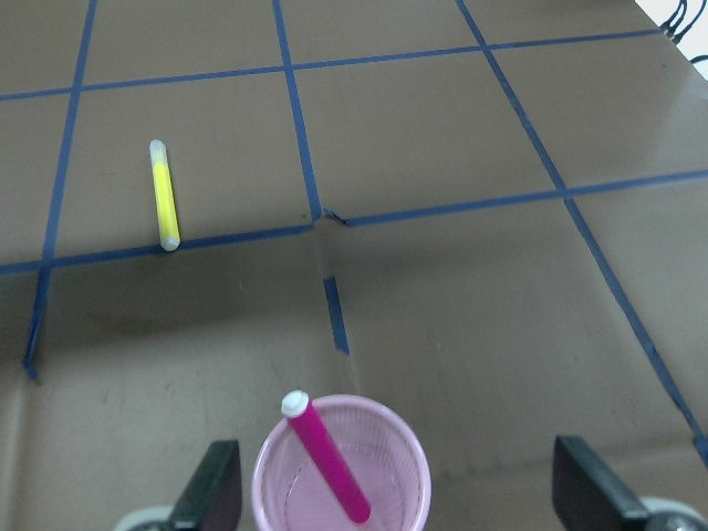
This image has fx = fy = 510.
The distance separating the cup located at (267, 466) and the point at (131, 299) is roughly 22.9cm.
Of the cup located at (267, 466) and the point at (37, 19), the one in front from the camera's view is the cup located at (267, 466).
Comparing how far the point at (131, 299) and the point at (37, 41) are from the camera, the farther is the point at (37, 41).
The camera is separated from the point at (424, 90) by 58.0cm.
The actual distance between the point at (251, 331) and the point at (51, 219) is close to 22.6cm.
